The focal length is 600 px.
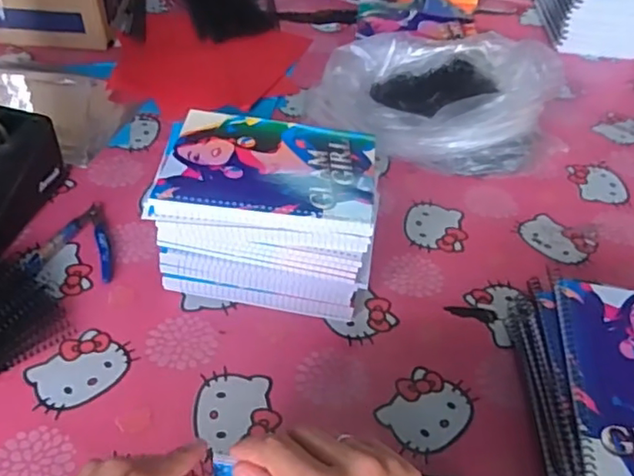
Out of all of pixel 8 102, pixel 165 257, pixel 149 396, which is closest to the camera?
pixel 149 396

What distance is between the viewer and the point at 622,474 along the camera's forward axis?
427mm

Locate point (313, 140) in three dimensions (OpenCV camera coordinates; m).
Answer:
(-0.004, -0.100, 0.617)

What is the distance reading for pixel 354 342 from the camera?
601 mm

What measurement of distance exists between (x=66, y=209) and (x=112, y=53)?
0.381 m

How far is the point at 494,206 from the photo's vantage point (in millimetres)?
766

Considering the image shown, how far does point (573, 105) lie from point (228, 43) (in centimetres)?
57.7

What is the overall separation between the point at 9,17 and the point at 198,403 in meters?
0.747

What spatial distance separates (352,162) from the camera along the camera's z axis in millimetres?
595

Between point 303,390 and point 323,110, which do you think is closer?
point 303,390

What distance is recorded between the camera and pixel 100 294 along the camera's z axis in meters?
0.619

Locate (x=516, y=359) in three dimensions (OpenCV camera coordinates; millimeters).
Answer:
(197, 119, 599)

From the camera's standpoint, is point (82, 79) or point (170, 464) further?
point (82, 79)

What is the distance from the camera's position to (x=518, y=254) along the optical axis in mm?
708

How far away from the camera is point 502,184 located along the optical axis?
0.799 metres

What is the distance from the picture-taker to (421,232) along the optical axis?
0.724m

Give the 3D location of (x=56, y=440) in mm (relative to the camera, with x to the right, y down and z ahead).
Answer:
(-221, 172, 509)

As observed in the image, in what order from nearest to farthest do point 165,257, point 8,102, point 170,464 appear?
point 170,464, point 165,257, point 8,102

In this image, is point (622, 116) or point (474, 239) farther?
point (622, 116)

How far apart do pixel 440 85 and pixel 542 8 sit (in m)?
0.478

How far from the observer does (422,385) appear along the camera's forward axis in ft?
1.877

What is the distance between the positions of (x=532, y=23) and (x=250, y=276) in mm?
881

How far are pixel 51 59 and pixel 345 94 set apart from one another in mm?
488
